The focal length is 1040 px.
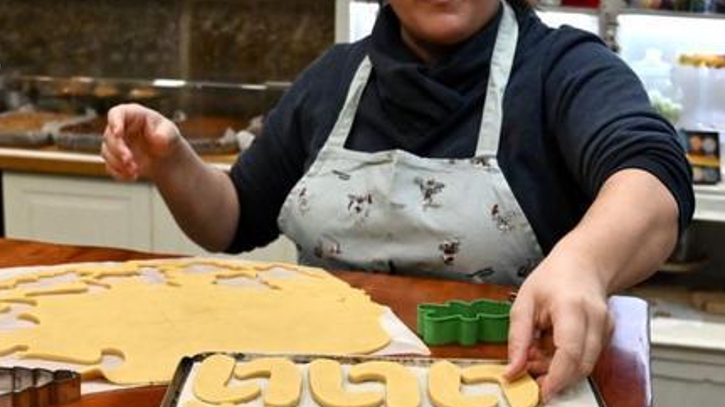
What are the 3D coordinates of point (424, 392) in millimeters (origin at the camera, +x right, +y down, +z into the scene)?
(59, 179, 985)

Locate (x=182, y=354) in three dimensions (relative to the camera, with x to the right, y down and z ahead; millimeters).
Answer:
(-191, 160, 1107)

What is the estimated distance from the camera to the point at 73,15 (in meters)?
3.18

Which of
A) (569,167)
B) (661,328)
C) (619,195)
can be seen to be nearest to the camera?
(619,195)

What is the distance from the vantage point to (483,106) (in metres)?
1.55

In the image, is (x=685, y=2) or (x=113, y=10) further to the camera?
(x=113, y=10)

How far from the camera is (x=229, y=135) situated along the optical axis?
2.69m

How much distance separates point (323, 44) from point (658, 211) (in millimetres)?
1940

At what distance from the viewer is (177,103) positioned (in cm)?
293

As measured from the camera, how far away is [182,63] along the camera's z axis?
10.3 feet

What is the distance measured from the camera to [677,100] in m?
2.51

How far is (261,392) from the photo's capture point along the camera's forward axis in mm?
976

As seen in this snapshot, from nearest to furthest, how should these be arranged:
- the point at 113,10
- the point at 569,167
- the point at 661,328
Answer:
the point at 569,167
the point at 661,328
the point at 113,10

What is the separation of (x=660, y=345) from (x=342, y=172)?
104 centimetres

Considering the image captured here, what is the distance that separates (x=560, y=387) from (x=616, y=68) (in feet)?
2.14

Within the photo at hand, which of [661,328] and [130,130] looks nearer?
[130,130]

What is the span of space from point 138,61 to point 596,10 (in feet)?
4.73

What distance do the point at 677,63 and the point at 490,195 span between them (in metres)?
1.24

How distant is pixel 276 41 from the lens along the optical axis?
3.05 metres

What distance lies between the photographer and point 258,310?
1.26m

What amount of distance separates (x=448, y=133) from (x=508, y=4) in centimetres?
25

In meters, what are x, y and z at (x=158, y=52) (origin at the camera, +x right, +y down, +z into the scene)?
(-0.61, -0.45, 3.15)
